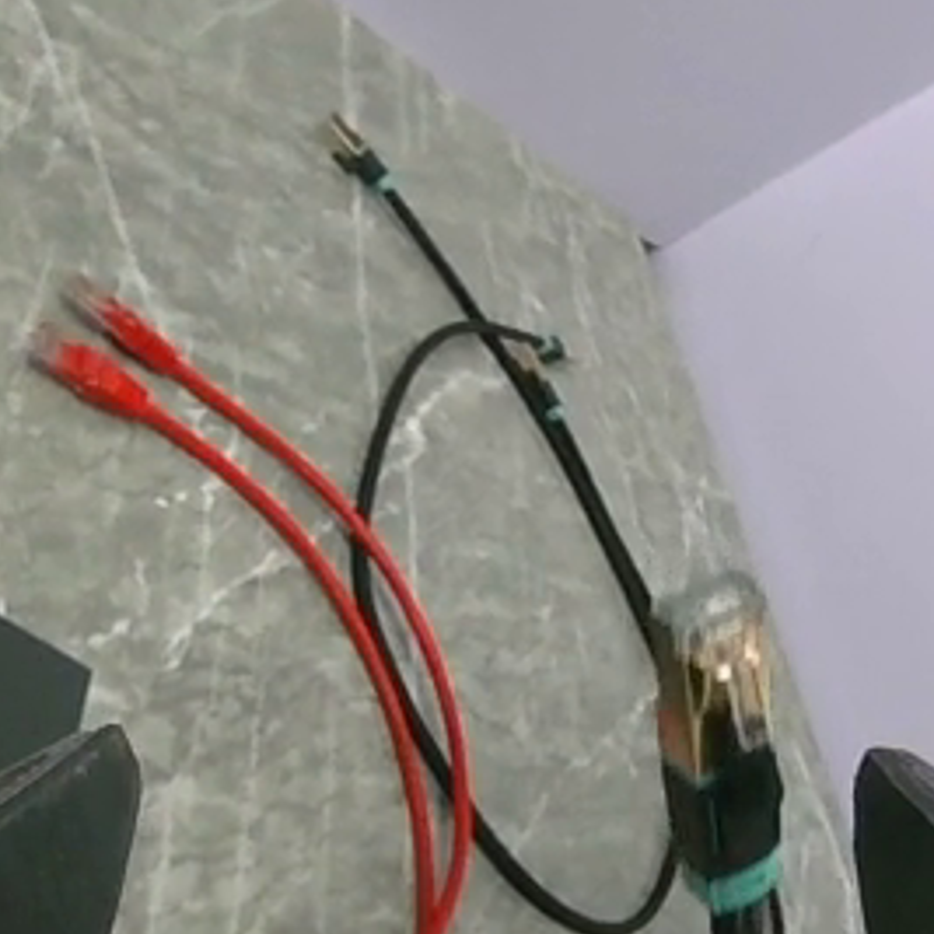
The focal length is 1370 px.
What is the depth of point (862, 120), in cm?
94.6
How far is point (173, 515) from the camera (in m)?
0.449
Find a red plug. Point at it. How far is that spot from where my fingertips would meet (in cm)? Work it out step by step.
Where the fingertips would meet: pixel (486, 770), depth ~ 14.9 cm
Red plug: pixel (131, 334), depth ~ 45.5 cm
Forward = object depth - fingertip depth = 45.5 - 14.9 = 30.6 cm
Right of the fingertips ~ -13.0 cm
Down from the fingertips ~ -10.9 cm
Total distance = sqrt(forward**2 + right**2 + down**2) = sqrt(30.6**2 + (-13.0)**2 + (-10.9)**2) = 35.0 cm
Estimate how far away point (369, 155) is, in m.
0.652
